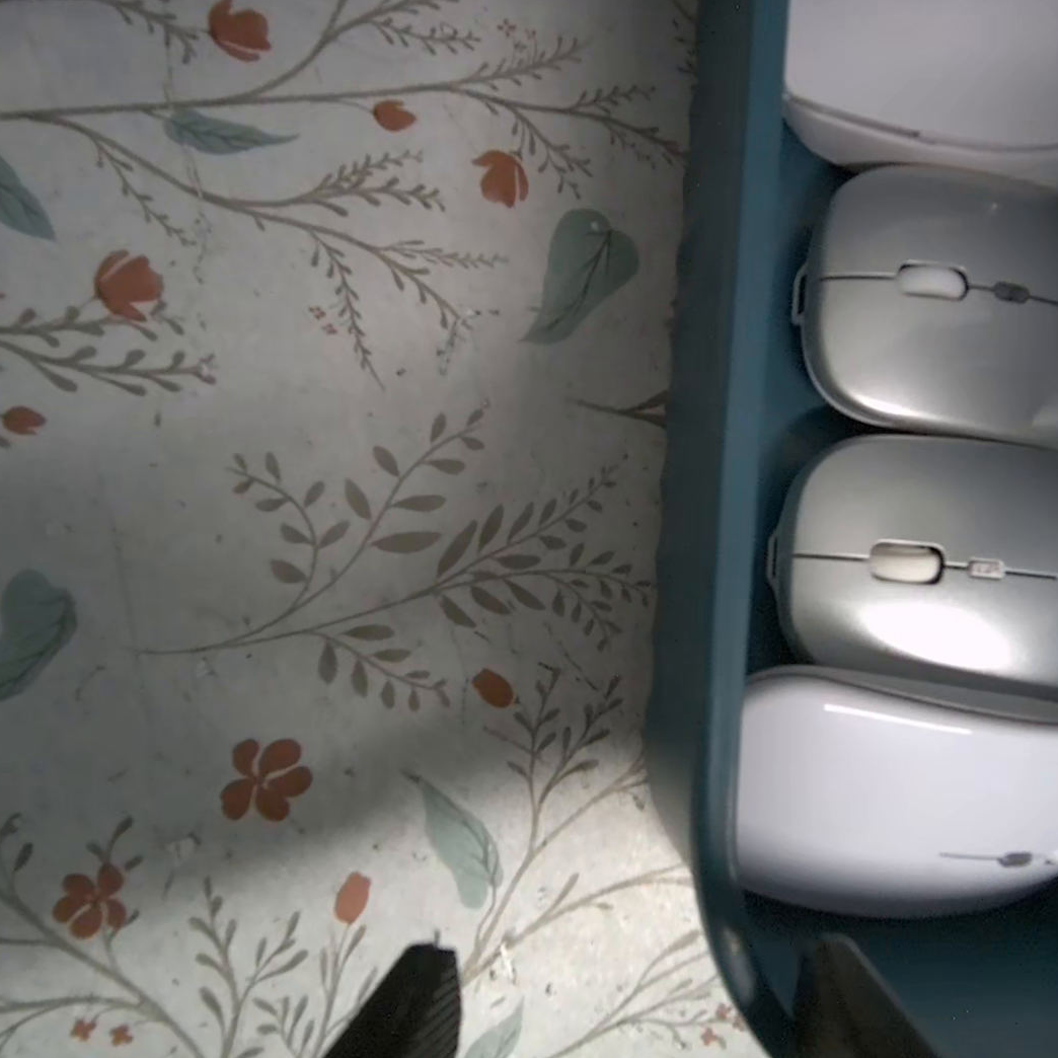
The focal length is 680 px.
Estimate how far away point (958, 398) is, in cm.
15.4
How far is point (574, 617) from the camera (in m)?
0.153
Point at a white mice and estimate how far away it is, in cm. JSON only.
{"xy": [986, 77], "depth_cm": 15.3}
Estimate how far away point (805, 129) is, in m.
0.156
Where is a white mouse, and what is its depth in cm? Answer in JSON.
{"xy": [925, 800], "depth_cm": 14.0}
